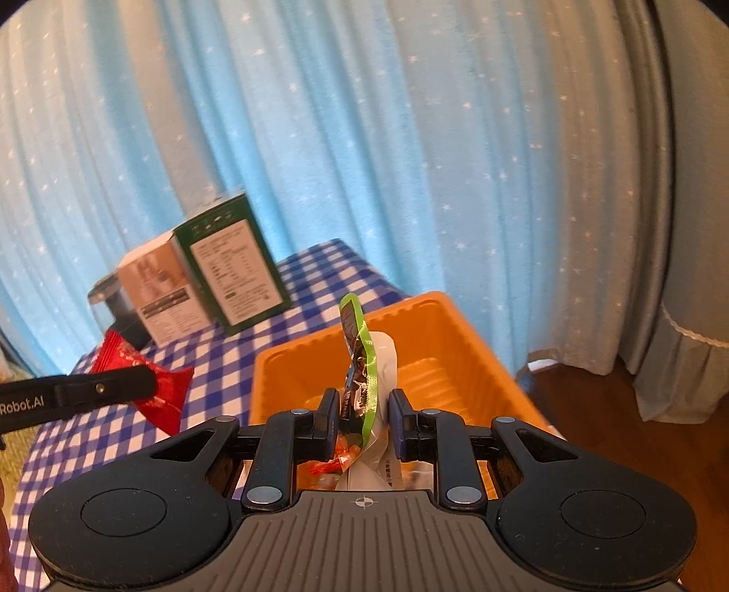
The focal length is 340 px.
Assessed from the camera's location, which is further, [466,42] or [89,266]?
[89,266]

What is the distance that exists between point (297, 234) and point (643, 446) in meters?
1.30

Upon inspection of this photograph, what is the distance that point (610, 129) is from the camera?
0.64 m

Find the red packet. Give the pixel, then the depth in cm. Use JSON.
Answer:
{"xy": [161, 392], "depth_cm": 17.3}

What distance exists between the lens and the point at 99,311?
23.14 inches

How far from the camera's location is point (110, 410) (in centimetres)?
46.2

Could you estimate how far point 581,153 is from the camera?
29.56 inches

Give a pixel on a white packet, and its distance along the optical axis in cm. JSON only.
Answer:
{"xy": [382, 364], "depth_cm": 14.5}

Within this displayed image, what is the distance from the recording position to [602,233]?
83.8 centimetres

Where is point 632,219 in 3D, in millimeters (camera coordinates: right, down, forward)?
(786, -281, 740)

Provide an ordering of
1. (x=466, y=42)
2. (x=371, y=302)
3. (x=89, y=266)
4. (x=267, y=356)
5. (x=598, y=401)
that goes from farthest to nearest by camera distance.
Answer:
(x=598, y=401) > (x=89, y=266) > (x=466, y=42) > (x=371, y=302) > (x=267, y=356)

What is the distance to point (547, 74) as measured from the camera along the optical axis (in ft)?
2.09

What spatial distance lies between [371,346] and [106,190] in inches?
37.78

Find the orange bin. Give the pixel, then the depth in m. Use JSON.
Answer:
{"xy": [437, 337], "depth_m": 0.364}

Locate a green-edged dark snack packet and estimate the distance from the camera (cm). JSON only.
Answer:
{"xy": [360, 360], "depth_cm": 14.8}

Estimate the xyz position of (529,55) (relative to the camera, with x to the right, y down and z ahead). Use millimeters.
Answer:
(423, -661, 604)

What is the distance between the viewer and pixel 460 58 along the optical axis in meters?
0.60

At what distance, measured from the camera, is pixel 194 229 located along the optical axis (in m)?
0.46

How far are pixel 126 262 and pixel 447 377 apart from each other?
0.58m

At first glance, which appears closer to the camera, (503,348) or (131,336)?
(131,336)

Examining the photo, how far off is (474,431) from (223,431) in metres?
0.07
